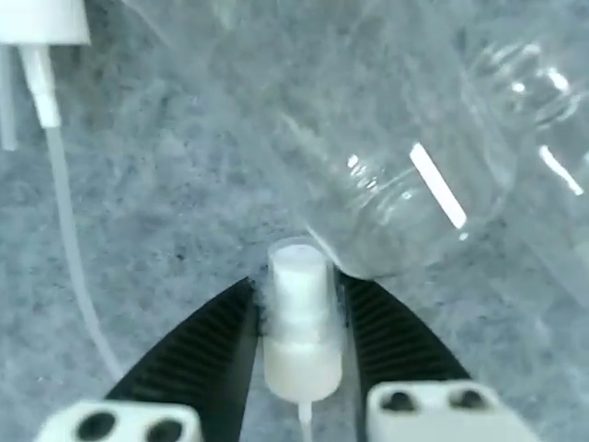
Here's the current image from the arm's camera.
From this vantage point, how far off is pixel (433, 142)? Report lengths in cm. Round it.
Answer:
10
Could you estimate how far pixel (145, 169) is from the camera? Report lengths in cm. Round it.
Answer:
11
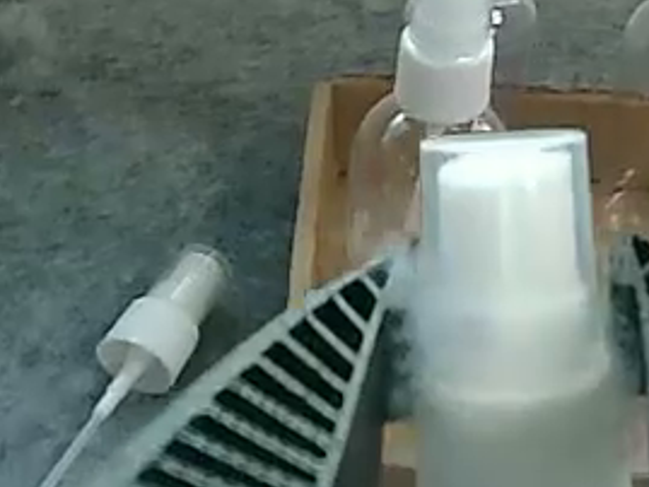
From this vantage point, how far off is pixel (459, 218)? Report lengths in cm. Round it.
Answer:
12
Could you estimate how far pixel (447, 447) is from the camera? Report lengths in cm. Round it.
Answer:
13
